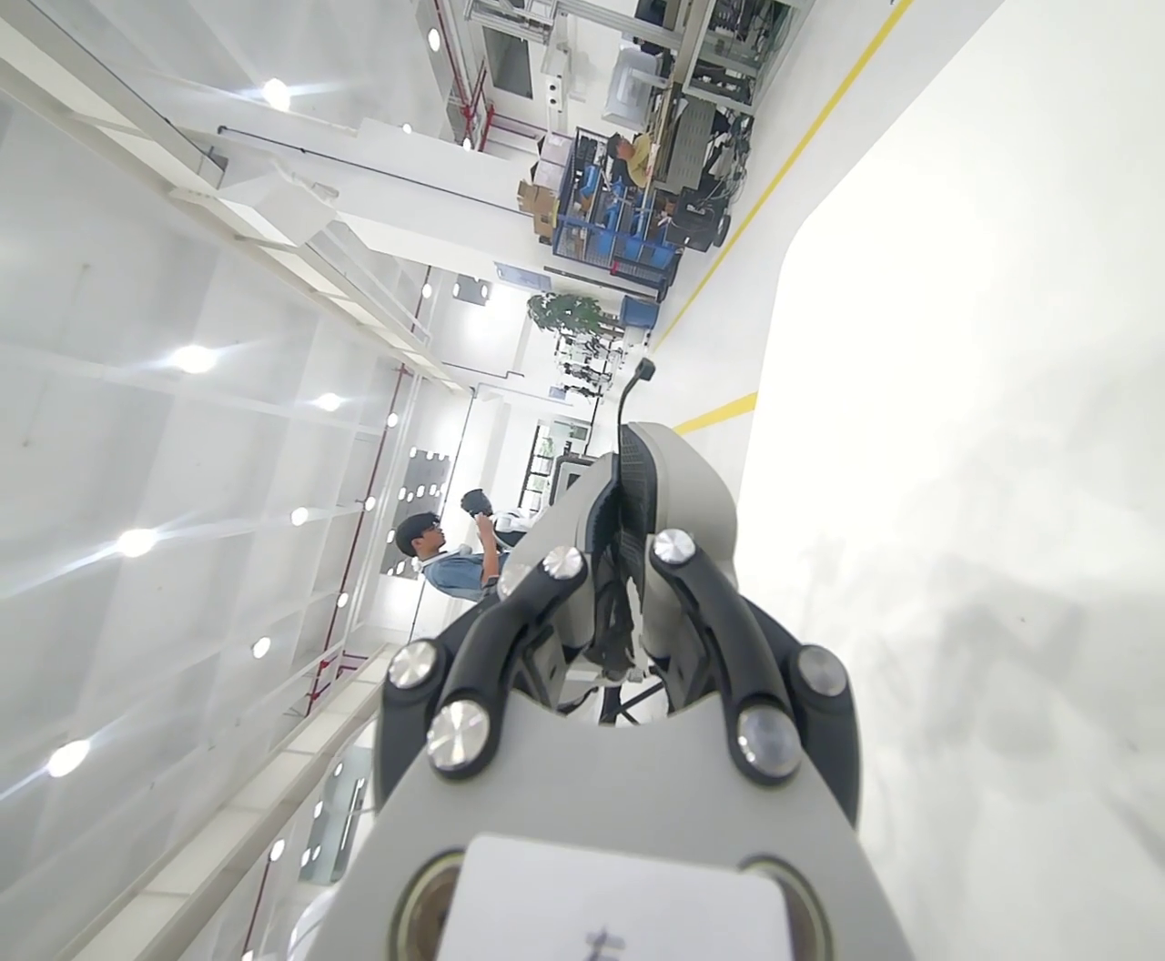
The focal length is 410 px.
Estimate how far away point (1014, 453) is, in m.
0.197
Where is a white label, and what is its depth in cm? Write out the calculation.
Position in the image: (528, 899)
Opposite edges: (454, 898), (783, 898)
Apparent size = 783 - 454 = 329 px
Physical size: about 3.6 cm
Depth = focal length * physical size / apparent size = 410 * 3.6 / 329 = 4.5 cm
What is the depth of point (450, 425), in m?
6.821
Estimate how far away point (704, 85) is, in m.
3.267
